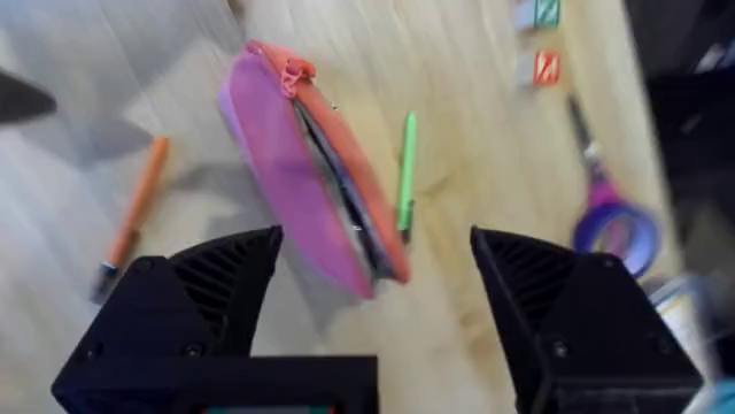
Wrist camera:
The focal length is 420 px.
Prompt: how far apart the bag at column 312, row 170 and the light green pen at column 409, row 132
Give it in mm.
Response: Approx. 136 mm.

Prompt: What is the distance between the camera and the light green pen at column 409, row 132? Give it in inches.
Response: Approx. 16.1 in.

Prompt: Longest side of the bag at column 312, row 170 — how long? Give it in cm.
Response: Approx. 20.4 cm.

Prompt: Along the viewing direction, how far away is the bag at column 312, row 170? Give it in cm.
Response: Approx. 30.7 cm.

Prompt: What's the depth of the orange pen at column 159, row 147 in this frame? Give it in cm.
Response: Approx. 34.4 cm.

